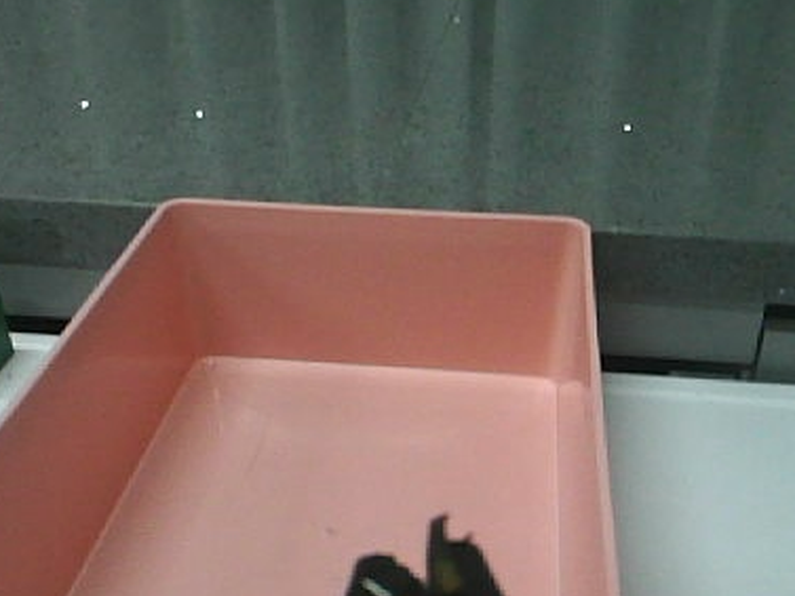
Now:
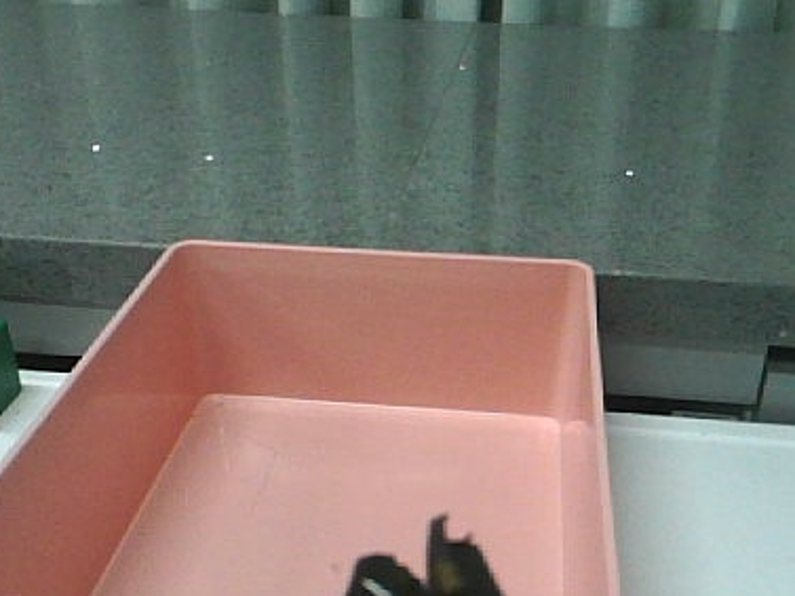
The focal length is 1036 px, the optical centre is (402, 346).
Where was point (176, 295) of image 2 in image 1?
[167, 257]
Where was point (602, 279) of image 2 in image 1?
[598, 236]
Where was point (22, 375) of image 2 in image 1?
[13, 338]
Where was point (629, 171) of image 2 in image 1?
[627, 125]
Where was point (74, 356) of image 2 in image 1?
[65, 319]
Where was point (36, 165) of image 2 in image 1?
[24, 123]
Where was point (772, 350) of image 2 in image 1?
[770, 308]
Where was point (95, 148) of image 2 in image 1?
[84, 104]
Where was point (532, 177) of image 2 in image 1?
[528, 133]
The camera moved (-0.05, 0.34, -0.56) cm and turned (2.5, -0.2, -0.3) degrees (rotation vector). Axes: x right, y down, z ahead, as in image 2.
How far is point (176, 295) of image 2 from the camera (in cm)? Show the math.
In image 1: (167, 257)
Lens distortion: small
With the camera's turn undone = (167, 257) rotated by (-2.5, 0.2, 0.3) degrees = (172, 301)
Parallax in y = 301 − 295 = 6 px, too small to triangulate
Estimated depth ≈ 58.1 cm
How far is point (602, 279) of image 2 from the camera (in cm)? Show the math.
In image 1: (598, 236)
Lens distortion: small
With the camera's turn undone = (598, 236) rotated by (-2.5, 0.2, 0.3) degrees = (601, 283)
Parallax in y = 283 − 279 = 4 px, too small to triangulate
Estimated depth ≈ 58.2 cm
